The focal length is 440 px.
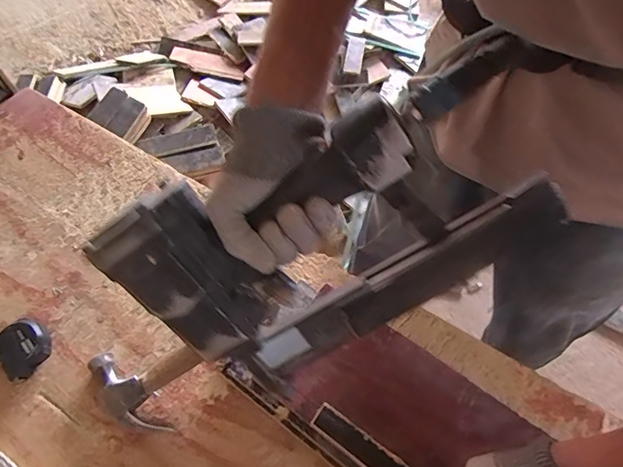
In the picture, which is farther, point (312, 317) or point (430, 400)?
point (430, 400)

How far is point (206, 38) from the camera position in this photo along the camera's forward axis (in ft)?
6.001

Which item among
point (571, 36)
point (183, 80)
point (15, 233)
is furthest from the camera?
point (183, 80)

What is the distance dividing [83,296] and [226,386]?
9.53 inches

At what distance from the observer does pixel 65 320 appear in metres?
0.575

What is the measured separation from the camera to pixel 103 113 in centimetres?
125.1

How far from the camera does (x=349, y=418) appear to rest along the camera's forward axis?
485mm

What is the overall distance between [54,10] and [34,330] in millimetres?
1928

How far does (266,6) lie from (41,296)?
1714 millimetres

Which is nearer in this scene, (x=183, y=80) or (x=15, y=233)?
(x=15, y=233)

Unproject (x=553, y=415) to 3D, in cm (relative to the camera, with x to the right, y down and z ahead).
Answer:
(29.5, 22.3, 56.3)

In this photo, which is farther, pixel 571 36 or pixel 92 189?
pixel 92 189

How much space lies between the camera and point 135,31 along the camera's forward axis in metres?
1.858

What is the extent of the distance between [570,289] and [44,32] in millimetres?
2139

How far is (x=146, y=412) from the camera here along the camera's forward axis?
1.728 ft

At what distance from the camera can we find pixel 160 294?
342mm

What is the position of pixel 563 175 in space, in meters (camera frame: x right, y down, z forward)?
(0.224, -0.052, 0.411)

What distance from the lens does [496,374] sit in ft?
1.922

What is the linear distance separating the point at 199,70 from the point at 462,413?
156.9cm

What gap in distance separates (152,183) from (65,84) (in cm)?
108.0

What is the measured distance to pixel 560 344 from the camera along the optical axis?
712 mm

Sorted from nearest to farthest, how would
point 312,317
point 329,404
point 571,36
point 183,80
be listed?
point 571,36 → point 312,317 → point 329,404 → point 183,80

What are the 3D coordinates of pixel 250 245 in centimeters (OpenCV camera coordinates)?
(-4.7, 0.9, 33.1)
